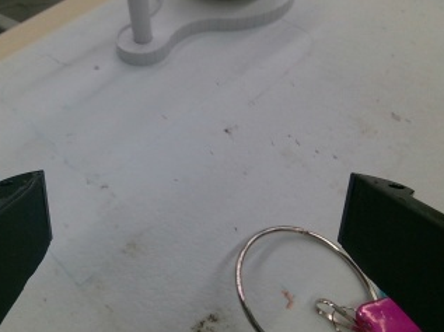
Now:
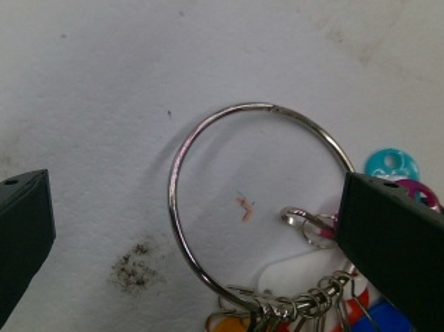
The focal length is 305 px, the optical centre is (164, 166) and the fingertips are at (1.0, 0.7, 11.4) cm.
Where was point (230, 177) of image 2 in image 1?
[276, 275]
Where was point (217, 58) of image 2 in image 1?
[266, 198]
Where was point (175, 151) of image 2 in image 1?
[239, 252]
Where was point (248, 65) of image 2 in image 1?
[286, 204]
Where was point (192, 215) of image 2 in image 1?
[249, 298]
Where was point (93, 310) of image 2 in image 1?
out of view
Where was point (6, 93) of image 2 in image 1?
[139, 207]
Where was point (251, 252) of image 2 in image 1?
out of view
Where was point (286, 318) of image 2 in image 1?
out of view
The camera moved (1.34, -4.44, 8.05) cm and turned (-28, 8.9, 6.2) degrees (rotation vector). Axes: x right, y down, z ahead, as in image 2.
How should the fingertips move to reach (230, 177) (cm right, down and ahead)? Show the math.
Same point in image 1: (276, 275)
Lens distortion: small
Without the rotation = (276, 275) rotated by (28, -8.9, -6.2) degrees = (223, 111)
Parallax in y = 111 − 177 = -66 px
Pixels from centre = 111 − 166 = -55 px
Depth = (focal length × move down − pixels from centre × move ahead) / parallax = (305 × (-4.44) − (-55) × 8.05) / (-66) = (-1354.2 − (-442.75)) / (-66) = -911.45 / (-66) = 13.8 cm
Right of the camera = (x − centre x) × depth / focal length = (230 − 164) × 13.8 / 305 = 3.0 cm
Down from the camera = (y − centre y) × depth / focal length = (177 − 166) × 13.8 / 305 = 0.5 cm
Offset = (right, down, depth) − fingertips = (3.0, 0.5, 13.8) − (1.0, 0.7, 11.4) = (2.0, -0.2, 2.4) cm
Between the fingers? no
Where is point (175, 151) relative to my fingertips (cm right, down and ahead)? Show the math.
Same point in image 1: (239, 252)
Lens distortion: small
Without the rotation = (239, 252) rotated by (28, -8.9, -6.2) degrees = (189, 94)
Parallax in y = 94 − 151 = -57 px
Pixels from centre = 94 − 166 = -72 px
Depth = (focal length × move down − pixels from centre × move ahead) / parallax = (305 × (-4.44) − (-72) × 8.05) / (-57) = (-1354.2 − (-579.6)) / (-57) = -774.6 / (-57) = 13.6 cm
Right of the camera = (x − centre x) × depth / focal length = (175 − 164) × 13.6 / 305 = 0.5 cm
Down from the camera = (y − centre y) × depth / focal length = (151 − 166) × 13.6 / 305 = -0.7 cm
Offset = (right, down, depth) − fingertips = (0.5, -0.7, 13.6) − (1.0, 0.7, 11.4) = (-0.5, -1.4, 2.2) cm
Between the fingers? no
